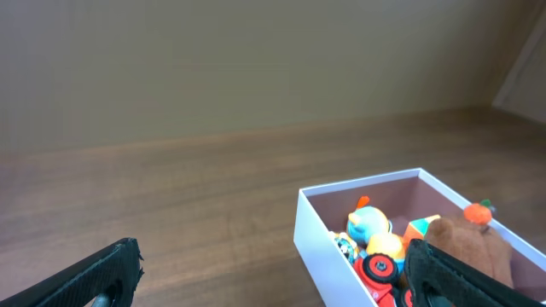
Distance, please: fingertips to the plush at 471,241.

About 9.9 in from the plush at 471,241.

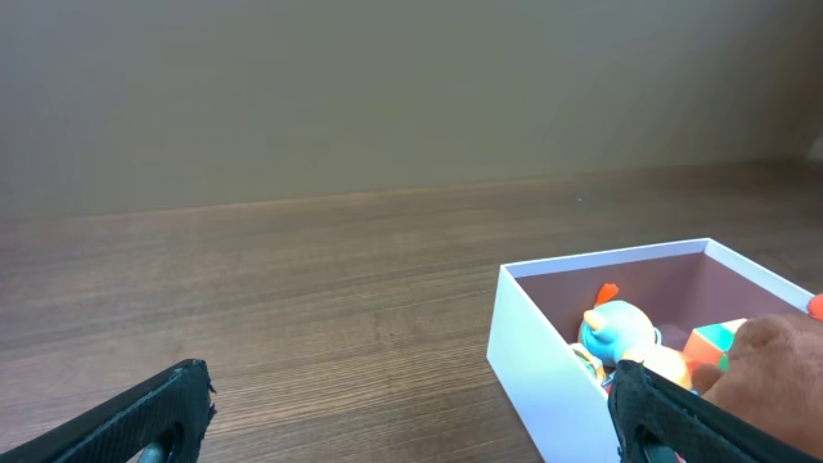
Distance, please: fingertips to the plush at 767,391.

About 8.8 in from the plush at 767,391.

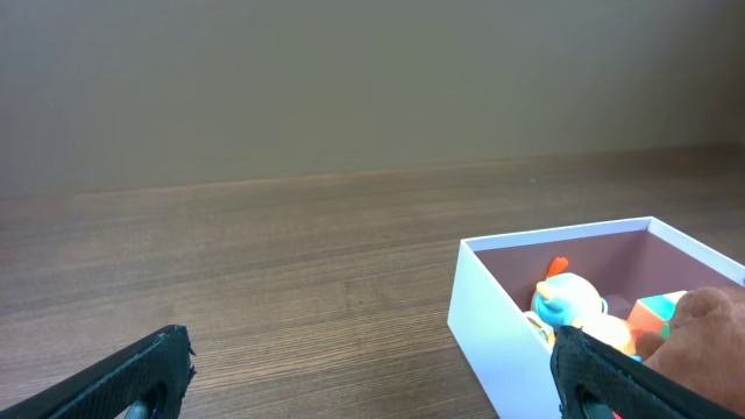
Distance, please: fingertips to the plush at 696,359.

About 8.9 in from the plush at 696,359.

